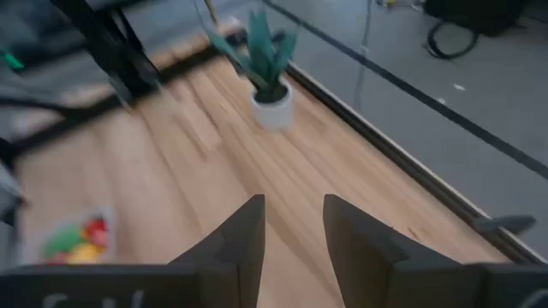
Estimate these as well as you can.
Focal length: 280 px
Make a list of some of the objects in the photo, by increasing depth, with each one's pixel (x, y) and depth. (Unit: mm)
colorful toy: [85, 243], 501 mm
green potted plant: [265, 60], 531 mm

